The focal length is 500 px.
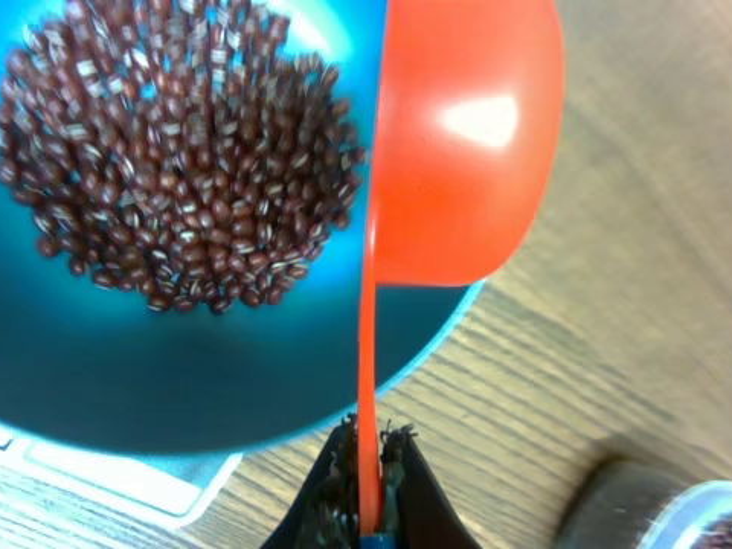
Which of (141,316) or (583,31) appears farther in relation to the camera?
(583,31)

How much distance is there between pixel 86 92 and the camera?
0.499 ft

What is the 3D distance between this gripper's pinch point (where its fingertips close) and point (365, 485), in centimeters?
2.8

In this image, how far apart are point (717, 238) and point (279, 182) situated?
280 mm

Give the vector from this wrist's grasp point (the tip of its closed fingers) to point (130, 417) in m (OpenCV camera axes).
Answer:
(-0.064, 0.002, 0.034)

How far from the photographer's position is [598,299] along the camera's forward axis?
278 millimetres

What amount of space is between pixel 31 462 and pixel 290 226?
137mm

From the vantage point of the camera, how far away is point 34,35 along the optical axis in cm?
14.7

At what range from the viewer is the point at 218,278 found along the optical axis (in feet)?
0.567

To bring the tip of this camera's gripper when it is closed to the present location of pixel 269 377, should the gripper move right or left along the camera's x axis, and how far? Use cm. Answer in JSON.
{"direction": "left", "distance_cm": 3.3}

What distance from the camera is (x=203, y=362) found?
0.162 metres

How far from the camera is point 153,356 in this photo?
15.8 cm

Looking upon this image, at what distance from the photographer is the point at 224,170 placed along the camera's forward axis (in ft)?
0.537

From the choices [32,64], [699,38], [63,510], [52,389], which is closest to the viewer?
[52,389]

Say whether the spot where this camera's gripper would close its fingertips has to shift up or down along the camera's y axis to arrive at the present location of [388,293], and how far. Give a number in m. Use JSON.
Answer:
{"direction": "up", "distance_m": 0.029}

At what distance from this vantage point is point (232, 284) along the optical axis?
176 mm

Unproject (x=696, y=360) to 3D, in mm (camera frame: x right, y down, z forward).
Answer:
(211, 55, 306)

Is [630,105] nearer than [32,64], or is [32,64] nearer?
[32,64]

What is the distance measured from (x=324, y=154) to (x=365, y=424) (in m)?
0.119

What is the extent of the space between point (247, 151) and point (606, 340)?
0.751ft

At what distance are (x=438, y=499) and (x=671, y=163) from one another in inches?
11.38

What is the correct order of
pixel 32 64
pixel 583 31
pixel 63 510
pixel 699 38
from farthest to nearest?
1. pixel 699 38
2. pixel 583 31
3. pixel 63 510
4. pixel 32 64

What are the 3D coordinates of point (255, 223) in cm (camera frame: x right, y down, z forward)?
(-3.8, -1.7, 17.0)

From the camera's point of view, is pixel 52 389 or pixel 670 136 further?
pixel 670 136

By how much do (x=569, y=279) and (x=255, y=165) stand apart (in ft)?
0.612

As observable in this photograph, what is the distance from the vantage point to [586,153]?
0.263 m

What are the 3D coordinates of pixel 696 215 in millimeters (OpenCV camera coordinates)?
(200, -36, 291)
